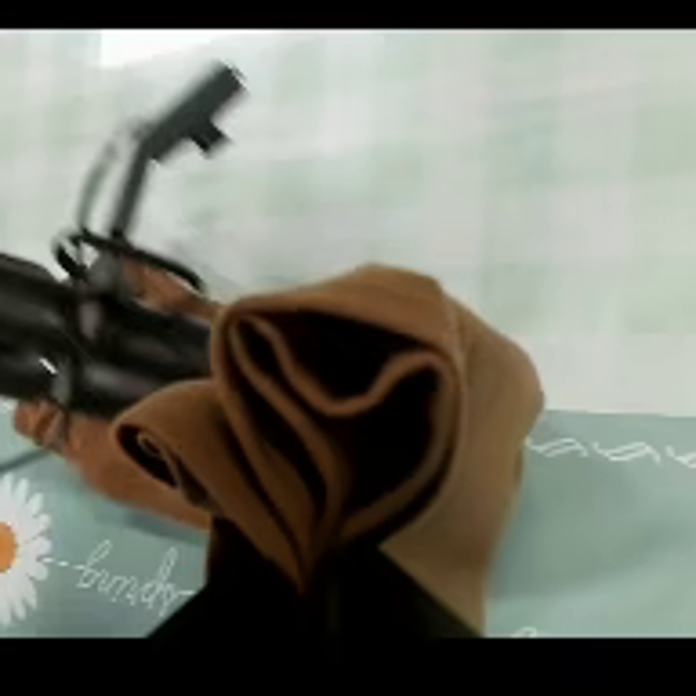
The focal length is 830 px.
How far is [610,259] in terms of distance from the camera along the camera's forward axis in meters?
0.43

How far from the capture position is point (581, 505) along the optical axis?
421mm

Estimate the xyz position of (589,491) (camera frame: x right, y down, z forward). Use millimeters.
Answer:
(120, 72, 420)

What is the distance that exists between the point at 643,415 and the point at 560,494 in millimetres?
57

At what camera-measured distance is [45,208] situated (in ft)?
2.19

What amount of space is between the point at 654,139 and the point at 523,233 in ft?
0.25

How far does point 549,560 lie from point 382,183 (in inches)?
9.25

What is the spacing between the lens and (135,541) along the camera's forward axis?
566 mm

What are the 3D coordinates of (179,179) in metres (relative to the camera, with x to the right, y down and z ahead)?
(-0.120, -0.120, 0.589)

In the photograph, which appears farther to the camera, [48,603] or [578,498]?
[48,603]

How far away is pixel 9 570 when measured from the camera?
63.6 cm

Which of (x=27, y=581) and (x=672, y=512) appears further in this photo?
(x=27, y=581)

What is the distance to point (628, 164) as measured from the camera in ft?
1.41

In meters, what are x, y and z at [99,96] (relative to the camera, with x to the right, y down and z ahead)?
(-0.194, -0.197, 0.649)

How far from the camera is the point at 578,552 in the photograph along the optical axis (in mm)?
419

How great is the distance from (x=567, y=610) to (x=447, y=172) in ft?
0.81

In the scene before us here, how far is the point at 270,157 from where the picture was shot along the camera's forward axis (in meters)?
0.55

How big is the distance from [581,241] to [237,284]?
0.22 m

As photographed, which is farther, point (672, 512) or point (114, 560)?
point (114, 560)

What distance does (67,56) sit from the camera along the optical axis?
675 millimetres

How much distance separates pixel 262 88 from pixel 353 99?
2.89 inches
